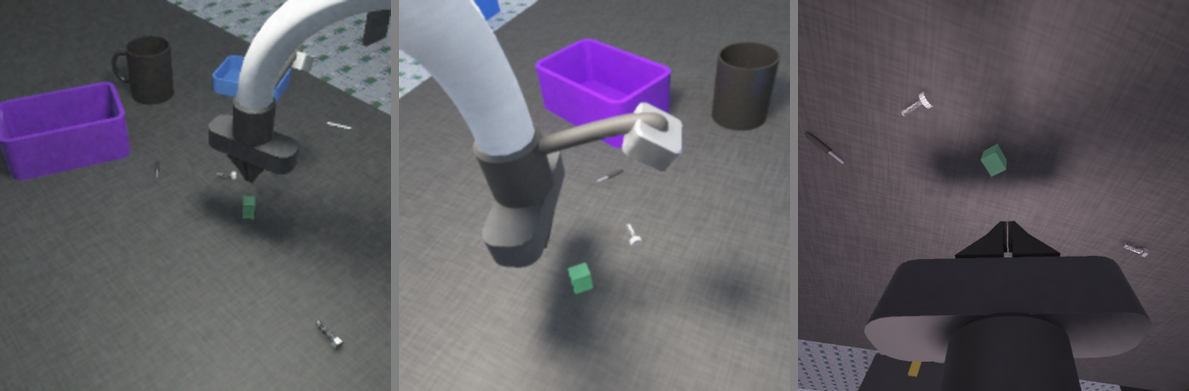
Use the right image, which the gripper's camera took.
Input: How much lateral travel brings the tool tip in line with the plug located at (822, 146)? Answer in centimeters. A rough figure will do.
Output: 20 to the left
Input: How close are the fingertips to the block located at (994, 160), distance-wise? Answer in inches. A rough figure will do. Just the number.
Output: 3
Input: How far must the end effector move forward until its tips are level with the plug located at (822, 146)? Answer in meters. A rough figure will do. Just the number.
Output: 0.09
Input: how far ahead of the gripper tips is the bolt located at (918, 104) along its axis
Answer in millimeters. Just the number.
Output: 88
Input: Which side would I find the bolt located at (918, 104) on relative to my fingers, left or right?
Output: left
